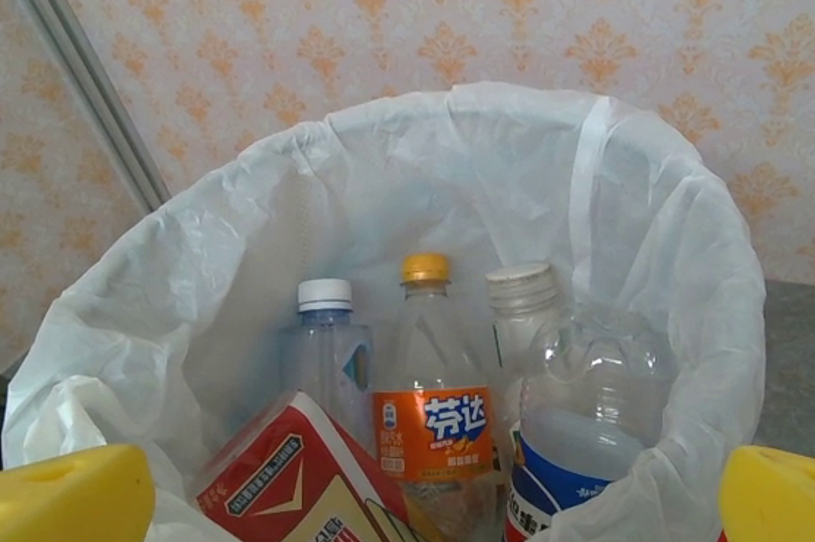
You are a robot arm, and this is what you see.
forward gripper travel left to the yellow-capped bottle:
0.183 metres.
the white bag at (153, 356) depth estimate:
0.221 metres.
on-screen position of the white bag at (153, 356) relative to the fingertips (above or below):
Above.
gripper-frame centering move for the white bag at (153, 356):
Left 0.110 metres, down 0.059 metres.
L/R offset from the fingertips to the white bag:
Left 0.110 metres.
